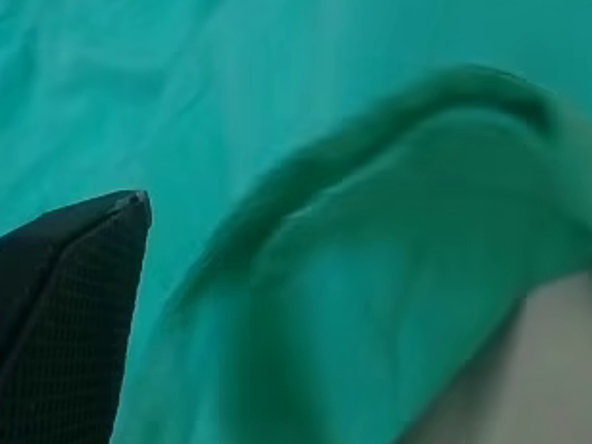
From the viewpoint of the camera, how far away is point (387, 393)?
14.8cm

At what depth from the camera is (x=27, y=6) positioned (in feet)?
1.156

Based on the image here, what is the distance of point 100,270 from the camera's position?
0.088 metres

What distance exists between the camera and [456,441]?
0.152 m

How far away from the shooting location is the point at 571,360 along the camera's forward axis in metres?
0.146

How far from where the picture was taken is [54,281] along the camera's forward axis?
75 millimetres

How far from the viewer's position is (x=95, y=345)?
8.6 centimetres

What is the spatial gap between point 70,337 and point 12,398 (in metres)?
0.012

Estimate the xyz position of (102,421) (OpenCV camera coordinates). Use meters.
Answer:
(-0.021, 0.022, 0.089)

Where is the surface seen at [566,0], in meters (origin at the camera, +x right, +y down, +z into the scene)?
(0.063, -0.052, 0.170)

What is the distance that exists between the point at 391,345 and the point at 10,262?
87 millimetres

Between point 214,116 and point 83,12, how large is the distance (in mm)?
119

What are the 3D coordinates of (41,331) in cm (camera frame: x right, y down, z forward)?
(-2.3, 1.0, 7.2)

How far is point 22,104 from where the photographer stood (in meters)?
0.315

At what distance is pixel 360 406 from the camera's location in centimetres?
14.8
